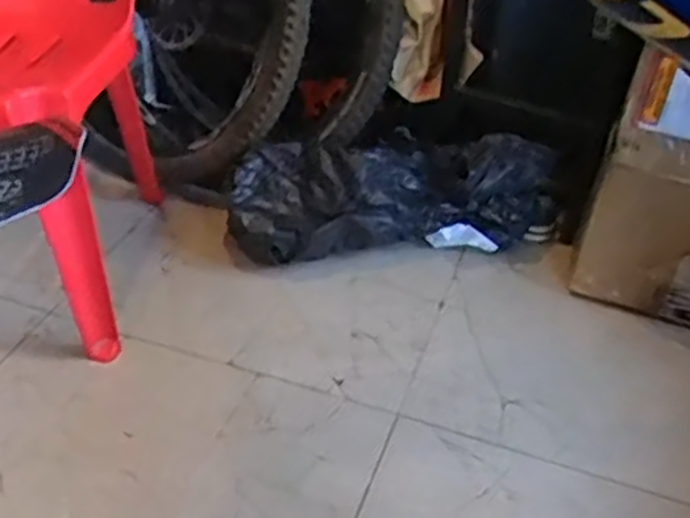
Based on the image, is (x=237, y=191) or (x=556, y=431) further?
(x=237, y=191)

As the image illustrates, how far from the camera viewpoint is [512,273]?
58.49 inches

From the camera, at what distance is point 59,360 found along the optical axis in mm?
1266

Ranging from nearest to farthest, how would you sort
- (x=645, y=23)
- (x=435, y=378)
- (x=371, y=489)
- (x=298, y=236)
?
(x=645, y=23) < (x=371, y=489) < (x=435, y=378) < (x=298, y=236)

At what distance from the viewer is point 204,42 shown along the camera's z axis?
1849 millimetres

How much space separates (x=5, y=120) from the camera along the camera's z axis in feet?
3.394

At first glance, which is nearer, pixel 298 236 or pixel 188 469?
pixel 188 469

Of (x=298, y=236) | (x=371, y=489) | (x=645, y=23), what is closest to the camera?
(x=645, y=23)

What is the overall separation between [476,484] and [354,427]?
18.9 cm

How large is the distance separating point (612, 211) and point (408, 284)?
0.360 m

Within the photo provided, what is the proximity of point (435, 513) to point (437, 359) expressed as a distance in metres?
0.292

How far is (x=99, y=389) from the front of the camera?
122.9 cm

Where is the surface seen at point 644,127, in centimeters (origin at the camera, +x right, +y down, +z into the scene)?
(44.8, -19.7, 123.6)

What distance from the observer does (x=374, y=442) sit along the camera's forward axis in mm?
1157

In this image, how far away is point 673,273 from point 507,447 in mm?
421

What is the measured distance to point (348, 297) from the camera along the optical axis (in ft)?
4.606

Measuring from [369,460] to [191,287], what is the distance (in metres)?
0.470

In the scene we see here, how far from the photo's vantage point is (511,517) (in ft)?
3.523

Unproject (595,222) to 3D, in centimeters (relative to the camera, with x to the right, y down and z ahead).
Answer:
(42.0, -6.1, 138.0)

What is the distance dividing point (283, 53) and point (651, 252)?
0.706m

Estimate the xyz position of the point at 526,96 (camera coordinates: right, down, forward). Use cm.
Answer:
(32.1, -28.7, 146.2)

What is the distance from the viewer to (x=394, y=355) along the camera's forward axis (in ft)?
4.286

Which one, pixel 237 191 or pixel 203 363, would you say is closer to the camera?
pixel 203 363
